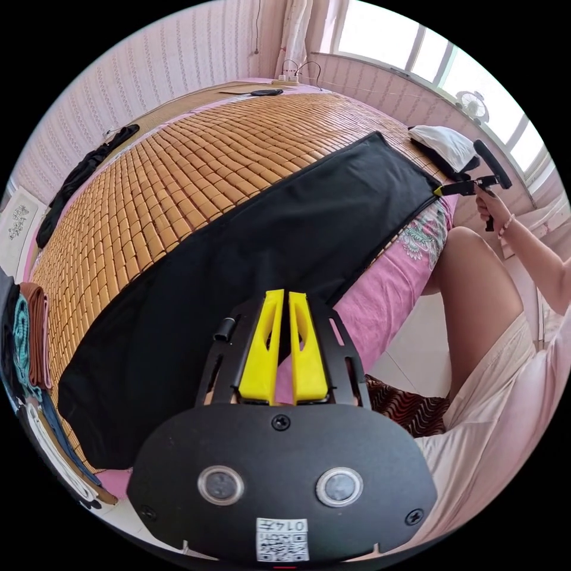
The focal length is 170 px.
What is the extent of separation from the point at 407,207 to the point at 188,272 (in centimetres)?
41.1

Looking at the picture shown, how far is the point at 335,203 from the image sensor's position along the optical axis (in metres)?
0.249

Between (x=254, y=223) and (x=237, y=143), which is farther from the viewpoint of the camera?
(x=237, y=143)

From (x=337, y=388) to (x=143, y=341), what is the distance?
22.8cm

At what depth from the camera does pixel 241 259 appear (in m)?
0.207

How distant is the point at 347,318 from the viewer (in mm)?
202

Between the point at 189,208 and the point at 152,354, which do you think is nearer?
the point at 152,354

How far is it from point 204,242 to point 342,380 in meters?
0.231

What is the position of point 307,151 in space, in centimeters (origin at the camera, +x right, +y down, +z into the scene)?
(4.3, -31.4, 30.0)

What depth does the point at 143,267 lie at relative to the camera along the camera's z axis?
0.645 ft

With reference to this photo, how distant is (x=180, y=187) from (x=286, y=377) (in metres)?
0.381

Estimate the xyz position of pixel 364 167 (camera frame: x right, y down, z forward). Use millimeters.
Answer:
(170, -275, 291)

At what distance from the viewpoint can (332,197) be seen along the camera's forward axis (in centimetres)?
25.3

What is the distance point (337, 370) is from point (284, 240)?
0.607 ft

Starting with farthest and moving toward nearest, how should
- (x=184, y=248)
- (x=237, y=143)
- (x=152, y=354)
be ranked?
(x=237, y=143)
(x=184, y=248)
(x=152, y=354)

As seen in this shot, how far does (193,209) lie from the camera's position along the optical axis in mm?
237

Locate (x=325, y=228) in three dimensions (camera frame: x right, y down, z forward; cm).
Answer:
(5.4, -9.0, 23.2)

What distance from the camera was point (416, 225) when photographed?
26.4 centimetres

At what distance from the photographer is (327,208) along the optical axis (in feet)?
0.800

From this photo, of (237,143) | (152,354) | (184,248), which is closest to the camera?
(152,354)

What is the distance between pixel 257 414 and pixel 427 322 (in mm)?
1162

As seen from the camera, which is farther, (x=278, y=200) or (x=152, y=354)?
(x=278, y=200)

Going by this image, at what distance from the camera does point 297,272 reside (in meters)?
0.208
